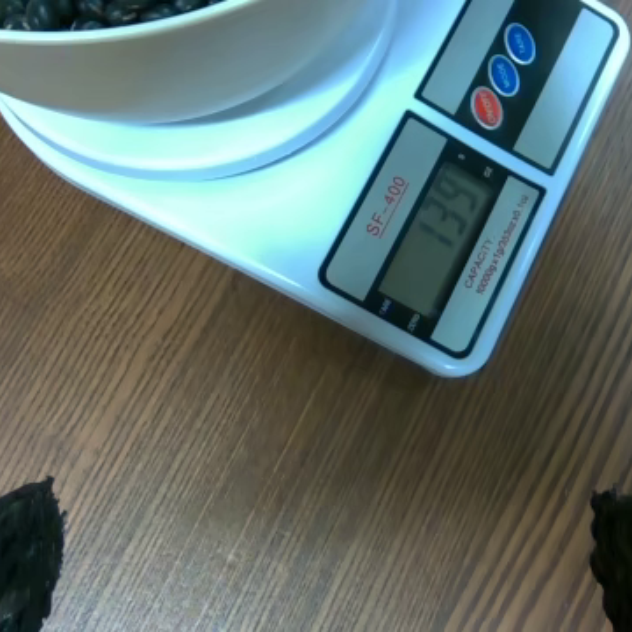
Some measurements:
For a robot that picked up the white bowl near (172, 69), which way would it carry it to reach the scale near (367, 186), left or right in the frame? -> Right.
I'm trying to figure out the layout here. Is the white bowl near (172, 69) on the left or the right of the display in the photo? -> Left.
The white bowl near (172, 69) stays where it is. Does the display need to move up or down in the image to get there? -> Up.
Relative to where the display is, is the white bowl near (172, 69) farther from the lens or closer to it? -> Closer.
So the gripper opens to 8mm. Is the display narrow enough for it? Reply YES or NO. -> NO.
